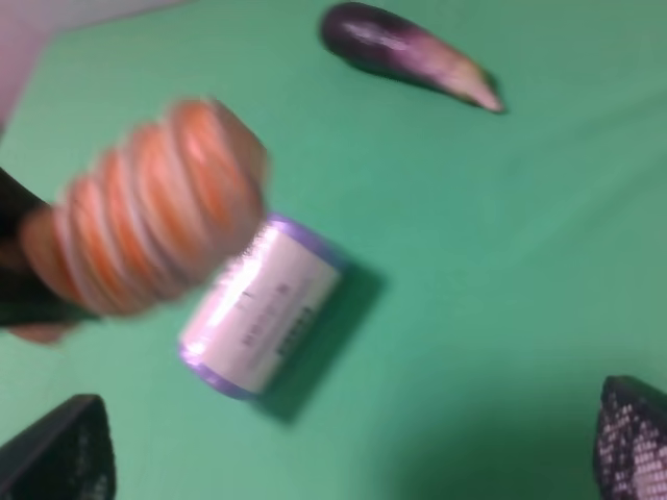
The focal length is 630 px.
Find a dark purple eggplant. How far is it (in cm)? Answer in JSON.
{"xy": [406, 51], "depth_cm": 45.4}
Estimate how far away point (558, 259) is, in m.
0.37
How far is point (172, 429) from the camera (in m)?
0.46
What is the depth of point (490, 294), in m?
0.38
